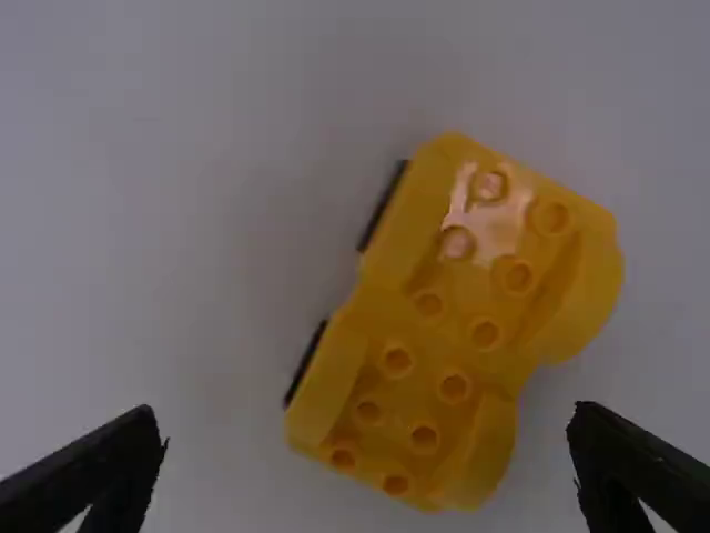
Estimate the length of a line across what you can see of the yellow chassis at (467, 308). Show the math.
Actual size: about 8.9 cm
Edges: (375, 487), (538, 174)
Size in pixels = sqrt((538 - 375)^2 + (487 - 174)^2) = 353 px
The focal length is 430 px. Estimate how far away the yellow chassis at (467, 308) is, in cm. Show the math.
Distance = focal length * actual size / size in pixels = 430 * 8.9 / 353 = 10.8 cm
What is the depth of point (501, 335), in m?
0.105
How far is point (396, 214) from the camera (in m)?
0.099
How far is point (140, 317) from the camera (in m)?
0.136
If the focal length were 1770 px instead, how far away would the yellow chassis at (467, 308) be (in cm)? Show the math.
Distance = focal length * actual size / size in pixels = 1770 * 8.9 / 353 = 44.6 cm
